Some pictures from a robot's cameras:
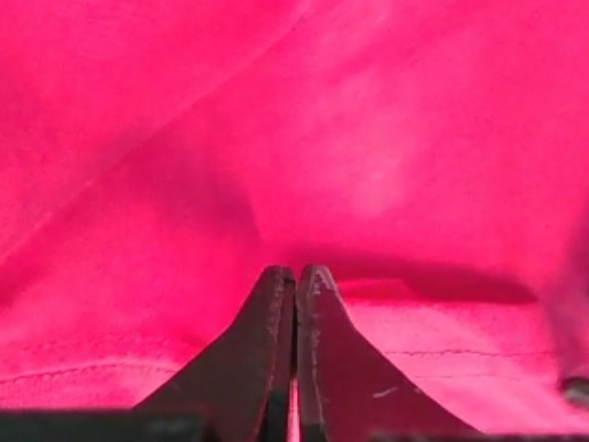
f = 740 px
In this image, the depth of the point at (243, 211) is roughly 0.16 m.
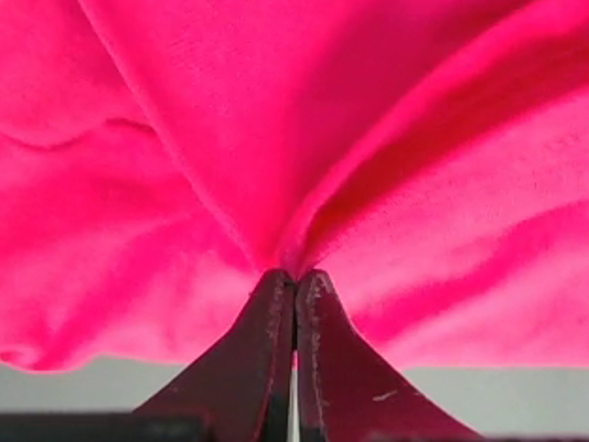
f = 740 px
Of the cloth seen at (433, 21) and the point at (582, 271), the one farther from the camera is the point at (582, 271).
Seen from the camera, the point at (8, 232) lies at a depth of 0.16 m.
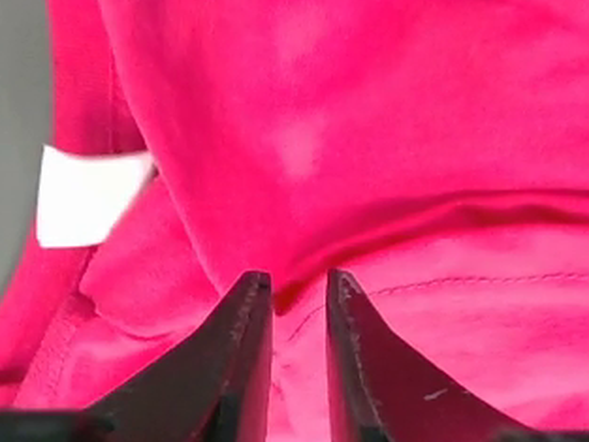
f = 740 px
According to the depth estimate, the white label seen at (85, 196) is 0.17 m from the camera.
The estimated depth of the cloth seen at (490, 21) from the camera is 0.15 m.
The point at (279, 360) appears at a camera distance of 0.19 m.
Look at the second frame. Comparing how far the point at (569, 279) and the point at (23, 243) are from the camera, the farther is the point at (569, 279).
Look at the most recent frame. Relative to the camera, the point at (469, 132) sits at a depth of 0.16 m.
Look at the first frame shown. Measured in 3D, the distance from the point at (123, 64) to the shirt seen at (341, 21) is 0.04 m.
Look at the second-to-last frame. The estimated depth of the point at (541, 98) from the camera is 0.14 m.
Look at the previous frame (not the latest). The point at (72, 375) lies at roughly 0.21 m from the camera.
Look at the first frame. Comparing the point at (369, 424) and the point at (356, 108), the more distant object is the point at (356, 108).
